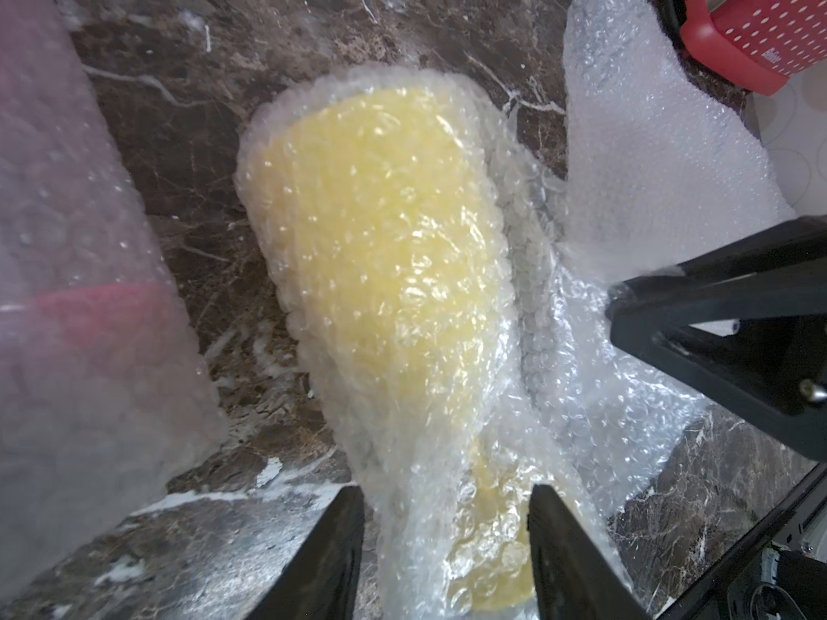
Question: How far should you strafe to line up with the bubble wrap at pixel (x=85, y=399)?
Answer: left 0.080 metres

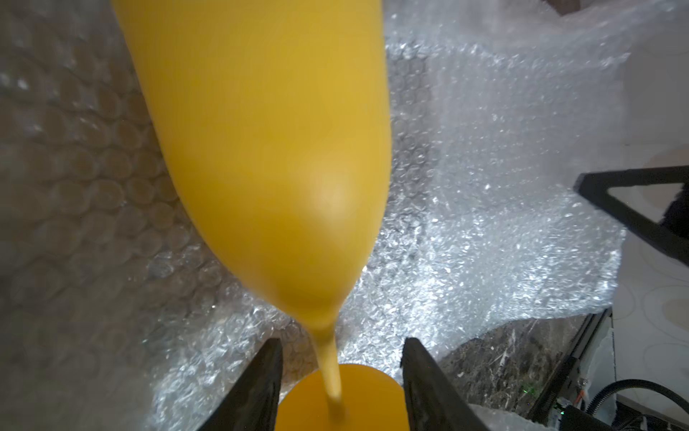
Question: How far should you strafe to line up with the bubble wrap at pixel (x=132, y=329)?
Answer: left 0.091 metres

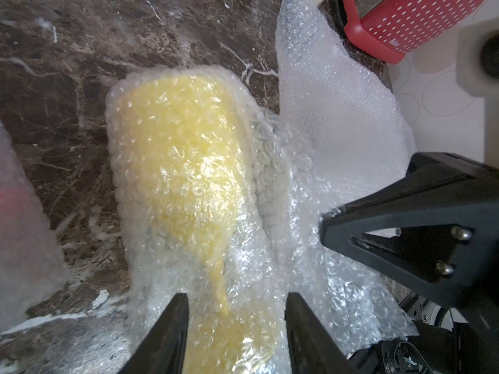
Question: How far should you strafe to line up with the bubble wrap at pixel (x=2, y=266)?
Answer: left 0.093 metres

